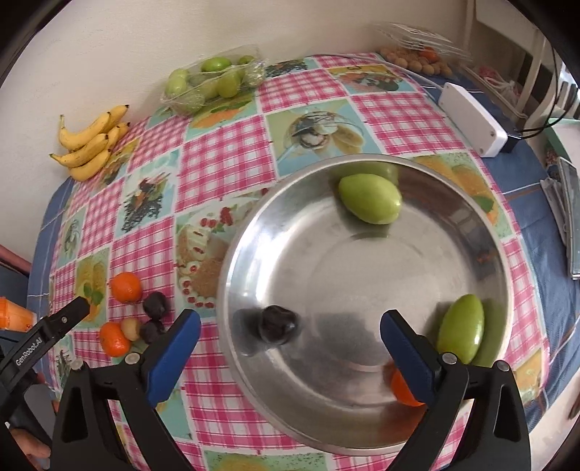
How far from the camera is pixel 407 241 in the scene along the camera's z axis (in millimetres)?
171

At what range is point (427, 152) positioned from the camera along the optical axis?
0.196 metres

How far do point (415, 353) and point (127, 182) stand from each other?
0.400 m

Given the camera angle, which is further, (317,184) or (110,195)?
(110,195)

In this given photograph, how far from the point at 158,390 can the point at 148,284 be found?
180 mm

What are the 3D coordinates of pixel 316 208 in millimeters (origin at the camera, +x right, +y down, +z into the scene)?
(24, -35, 189)

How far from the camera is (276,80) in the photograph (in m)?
0.297

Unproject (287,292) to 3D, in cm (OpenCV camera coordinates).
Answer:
(-0.1, 3.4, 17.5)

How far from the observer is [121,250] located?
231mm

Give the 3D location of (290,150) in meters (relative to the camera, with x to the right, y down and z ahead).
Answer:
(0.002, -0.108, 0.227)

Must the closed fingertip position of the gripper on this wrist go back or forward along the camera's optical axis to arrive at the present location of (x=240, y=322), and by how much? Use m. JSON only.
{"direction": "forward", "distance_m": 0.023}

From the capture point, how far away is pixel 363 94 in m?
0.244

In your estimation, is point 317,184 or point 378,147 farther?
point 378,147

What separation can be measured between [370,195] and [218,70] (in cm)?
32.9

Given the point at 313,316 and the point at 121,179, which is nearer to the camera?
the point at 313,316

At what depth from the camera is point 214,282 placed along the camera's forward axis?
19.1cm

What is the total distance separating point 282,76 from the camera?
301 mm

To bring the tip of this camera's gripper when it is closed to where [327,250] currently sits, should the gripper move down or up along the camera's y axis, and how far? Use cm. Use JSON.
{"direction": "up", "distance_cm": 3.5}

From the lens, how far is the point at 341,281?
6.75 inches

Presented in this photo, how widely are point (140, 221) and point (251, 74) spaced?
0.268 meters

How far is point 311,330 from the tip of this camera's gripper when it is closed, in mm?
45

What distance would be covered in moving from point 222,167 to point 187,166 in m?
0.058

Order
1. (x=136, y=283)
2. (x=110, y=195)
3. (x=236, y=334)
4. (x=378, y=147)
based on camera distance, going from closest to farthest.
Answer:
(x=236, y=334) → (x=136, y=283) → (x=378, y=147) → (x=110, y=195)

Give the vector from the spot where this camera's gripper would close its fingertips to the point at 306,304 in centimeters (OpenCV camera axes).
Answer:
(1.3, 0.7, 4.0)

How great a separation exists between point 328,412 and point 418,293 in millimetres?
116

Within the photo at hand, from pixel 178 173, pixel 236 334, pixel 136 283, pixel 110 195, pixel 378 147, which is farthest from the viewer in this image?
pixel 110 195

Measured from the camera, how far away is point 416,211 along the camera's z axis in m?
0.174
